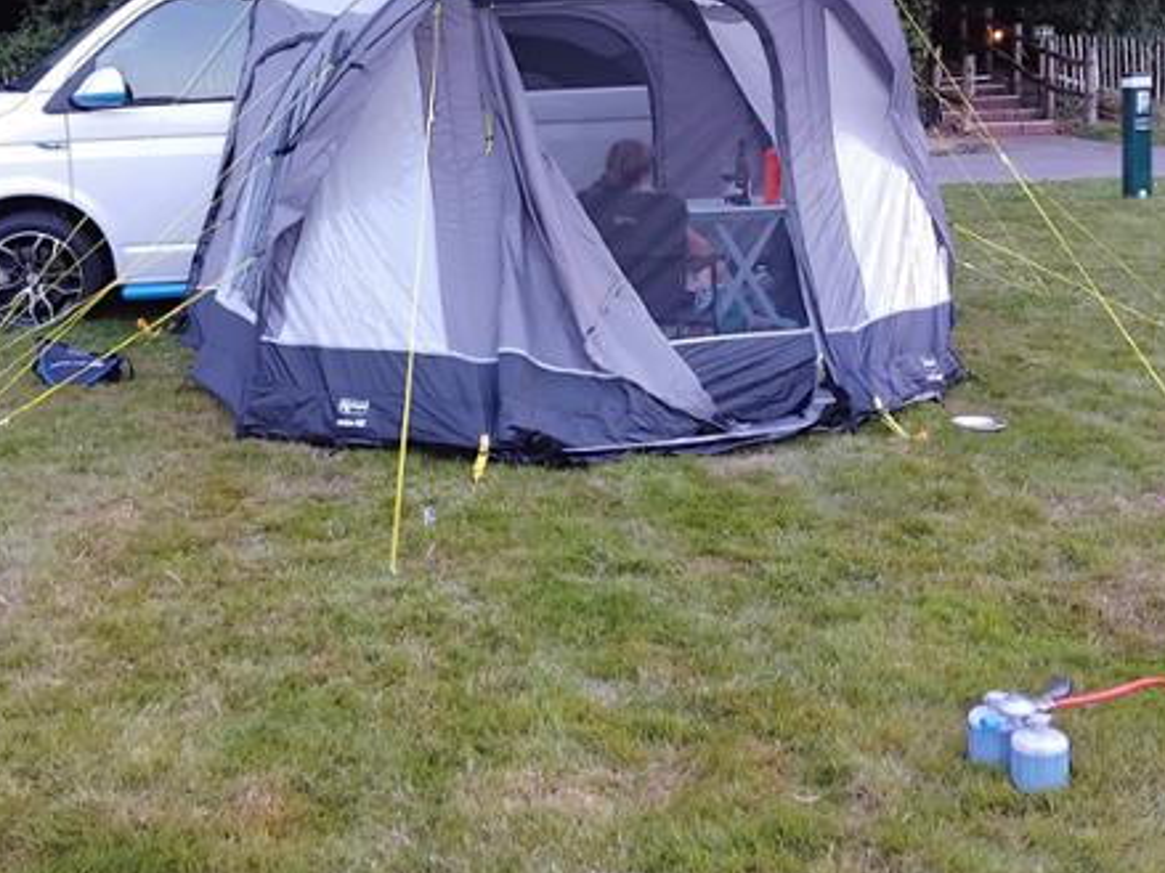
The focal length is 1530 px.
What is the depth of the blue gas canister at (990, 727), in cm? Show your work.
Opposite edges: (992, 694), (983, 767)
True size ~ 16.0 cm
Size in pixels = sqrt((992 - 983)**2 + (767 - 694)**2) = 74 px
Depth = focal length * true size / size in pixels = 1530 * 16.0 / 74 = 330.8 cm
